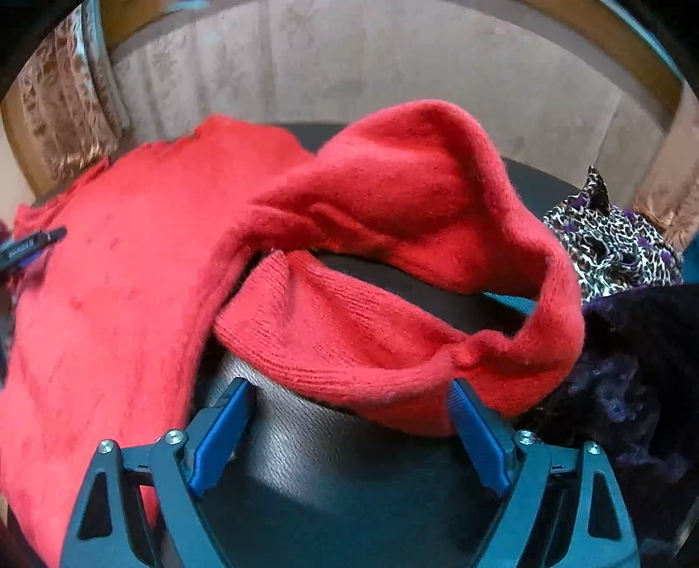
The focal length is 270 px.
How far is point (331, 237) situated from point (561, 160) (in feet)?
2.079

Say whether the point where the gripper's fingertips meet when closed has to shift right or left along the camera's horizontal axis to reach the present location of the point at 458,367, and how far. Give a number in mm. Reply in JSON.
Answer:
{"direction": "right", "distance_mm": 42}

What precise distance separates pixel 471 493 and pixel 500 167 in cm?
13.9

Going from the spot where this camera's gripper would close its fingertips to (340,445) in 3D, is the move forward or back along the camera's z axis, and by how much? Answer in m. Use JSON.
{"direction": "back", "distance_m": 0.028}

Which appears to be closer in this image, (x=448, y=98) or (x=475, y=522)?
(x=475, y=522)

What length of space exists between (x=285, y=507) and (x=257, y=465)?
0.022 m

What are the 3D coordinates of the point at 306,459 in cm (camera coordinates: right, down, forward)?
(-1.9, 6.4, 9.7)

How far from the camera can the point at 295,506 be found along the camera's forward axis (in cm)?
8.6

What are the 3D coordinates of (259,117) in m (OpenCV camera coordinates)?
(-0.215, -0.438, 0.494)

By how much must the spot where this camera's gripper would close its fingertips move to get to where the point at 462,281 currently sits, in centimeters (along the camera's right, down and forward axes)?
(5.8, -4.9, 0.6)

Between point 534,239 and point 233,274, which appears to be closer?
point 534,239

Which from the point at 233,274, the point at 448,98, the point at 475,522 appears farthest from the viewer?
the point at 448,98

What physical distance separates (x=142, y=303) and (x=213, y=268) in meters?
0.057

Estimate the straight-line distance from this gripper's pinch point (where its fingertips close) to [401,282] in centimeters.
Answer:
5.8

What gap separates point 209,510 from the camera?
8.0 centimetres

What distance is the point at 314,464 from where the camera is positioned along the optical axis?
0.097 metres

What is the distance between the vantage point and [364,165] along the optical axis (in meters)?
0.112

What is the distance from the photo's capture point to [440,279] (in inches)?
5.53

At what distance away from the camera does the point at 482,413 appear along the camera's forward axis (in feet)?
0.252

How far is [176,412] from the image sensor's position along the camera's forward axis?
0.090 m

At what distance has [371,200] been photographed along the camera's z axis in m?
0.119

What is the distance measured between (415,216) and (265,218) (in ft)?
0.241

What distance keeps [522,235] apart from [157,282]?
186 millimetres

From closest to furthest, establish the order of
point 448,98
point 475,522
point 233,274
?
point 475,522, point 233,274, point 448,98

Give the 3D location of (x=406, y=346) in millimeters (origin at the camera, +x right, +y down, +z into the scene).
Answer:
(23, 18, 114)

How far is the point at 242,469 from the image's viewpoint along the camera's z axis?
9.3cm
